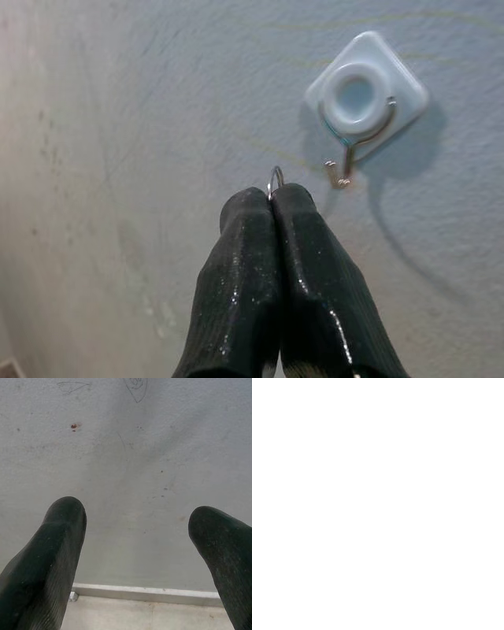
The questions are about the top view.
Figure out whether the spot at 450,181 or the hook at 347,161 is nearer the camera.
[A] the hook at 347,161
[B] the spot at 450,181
B
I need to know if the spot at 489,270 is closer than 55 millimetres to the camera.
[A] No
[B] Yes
A
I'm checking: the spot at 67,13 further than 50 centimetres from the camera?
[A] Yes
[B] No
B
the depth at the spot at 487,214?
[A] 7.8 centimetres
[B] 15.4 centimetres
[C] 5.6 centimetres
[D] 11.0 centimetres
D
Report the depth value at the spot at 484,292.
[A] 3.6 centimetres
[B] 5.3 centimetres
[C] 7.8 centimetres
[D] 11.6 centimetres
D
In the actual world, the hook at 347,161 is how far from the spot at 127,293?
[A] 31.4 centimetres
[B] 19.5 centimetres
A
